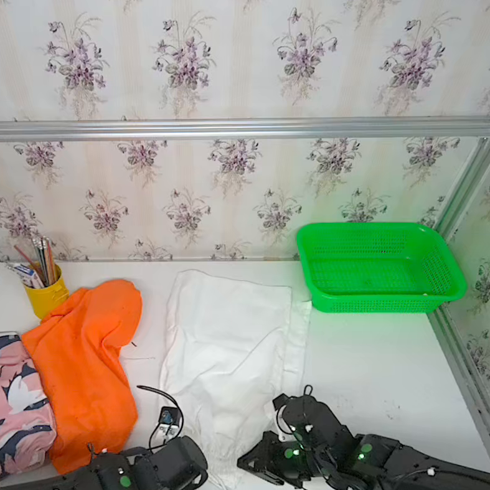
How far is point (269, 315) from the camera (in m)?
1.12
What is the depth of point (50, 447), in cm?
87.4
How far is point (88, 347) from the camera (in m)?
0.98
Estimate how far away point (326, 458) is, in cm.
64.0
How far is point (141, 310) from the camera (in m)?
1.07
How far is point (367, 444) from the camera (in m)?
0.63
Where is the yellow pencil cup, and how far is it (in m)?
(45, 300), 1.054 m
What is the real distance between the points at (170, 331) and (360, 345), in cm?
44.9
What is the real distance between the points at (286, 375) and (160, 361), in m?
0.28
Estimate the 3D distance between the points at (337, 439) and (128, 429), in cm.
43.8
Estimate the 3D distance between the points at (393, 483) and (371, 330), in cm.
56.9
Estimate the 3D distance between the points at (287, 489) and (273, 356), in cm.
27.7
